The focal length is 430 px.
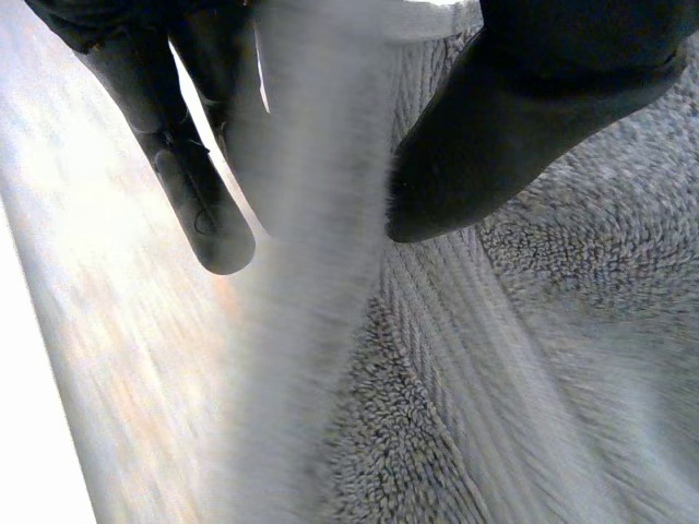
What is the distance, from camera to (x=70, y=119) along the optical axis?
2.038ft

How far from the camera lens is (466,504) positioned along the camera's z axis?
1.515 feet

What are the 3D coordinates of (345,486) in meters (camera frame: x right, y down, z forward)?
(-0.005, 0.244, 0.470)

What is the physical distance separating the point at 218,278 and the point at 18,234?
0.280 m

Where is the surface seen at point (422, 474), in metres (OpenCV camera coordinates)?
(0.079, 0.231, 0.472)

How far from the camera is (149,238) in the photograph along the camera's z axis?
562 millimetres

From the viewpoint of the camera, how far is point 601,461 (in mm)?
475

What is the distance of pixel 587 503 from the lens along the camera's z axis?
46.1cm

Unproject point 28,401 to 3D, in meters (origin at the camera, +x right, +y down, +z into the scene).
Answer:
(-0.377, 0.159, 0.497)

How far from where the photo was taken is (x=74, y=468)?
1.546 feet

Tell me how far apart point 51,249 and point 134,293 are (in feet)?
0.434

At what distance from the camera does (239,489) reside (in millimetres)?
466

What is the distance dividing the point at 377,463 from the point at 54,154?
1.975 feet

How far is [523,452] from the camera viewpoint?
1.568ft

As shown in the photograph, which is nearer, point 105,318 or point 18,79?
point 105,318

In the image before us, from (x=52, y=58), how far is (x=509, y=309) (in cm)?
76.6

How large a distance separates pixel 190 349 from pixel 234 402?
0.083m

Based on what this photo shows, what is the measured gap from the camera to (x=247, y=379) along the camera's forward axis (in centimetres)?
50.6

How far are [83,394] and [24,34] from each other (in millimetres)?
578

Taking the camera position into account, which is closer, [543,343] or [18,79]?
[543,343]
